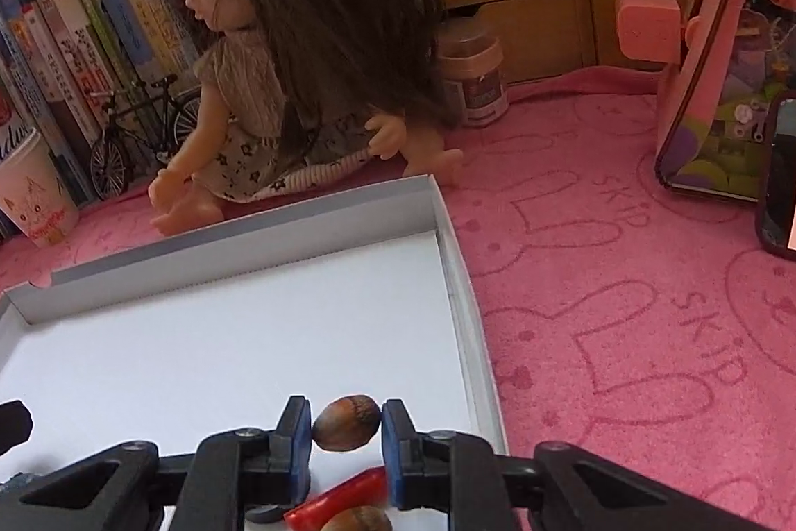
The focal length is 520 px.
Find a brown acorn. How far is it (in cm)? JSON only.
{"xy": [348, 420], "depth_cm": 13.7}
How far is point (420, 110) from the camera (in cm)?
30.3
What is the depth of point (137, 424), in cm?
22.9
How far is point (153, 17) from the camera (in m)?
0.400
